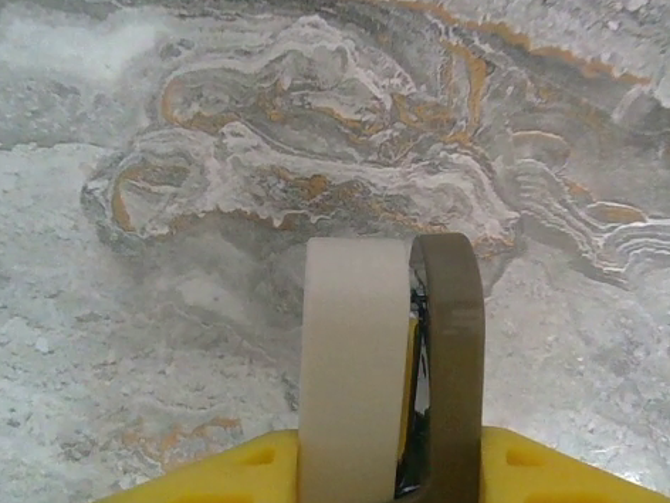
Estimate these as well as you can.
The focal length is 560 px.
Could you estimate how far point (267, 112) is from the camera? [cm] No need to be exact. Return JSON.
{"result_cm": 14}
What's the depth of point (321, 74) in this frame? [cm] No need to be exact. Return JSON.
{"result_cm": 14}
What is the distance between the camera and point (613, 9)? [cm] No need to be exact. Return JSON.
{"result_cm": 14}
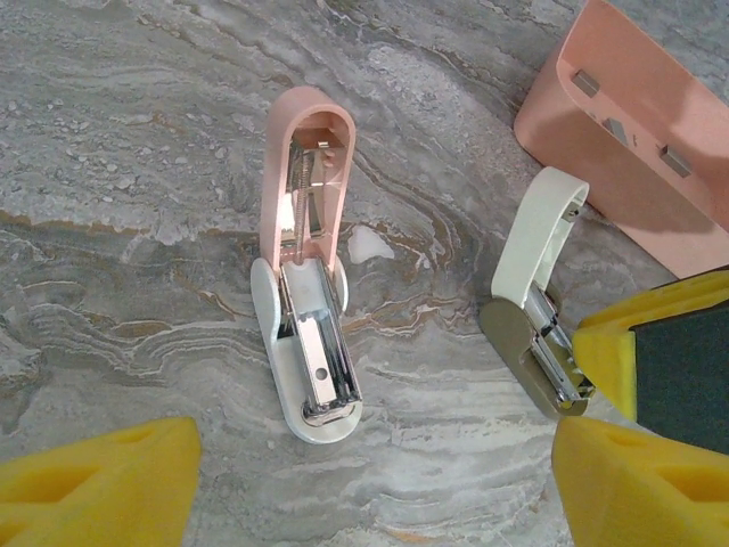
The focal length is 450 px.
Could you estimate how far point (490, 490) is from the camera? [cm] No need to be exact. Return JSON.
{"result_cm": 17}
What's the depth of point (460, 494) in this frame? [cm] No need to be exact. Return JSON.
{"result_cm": 17}
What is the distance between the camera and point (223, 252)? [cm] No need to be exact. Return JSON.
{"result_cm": 17}
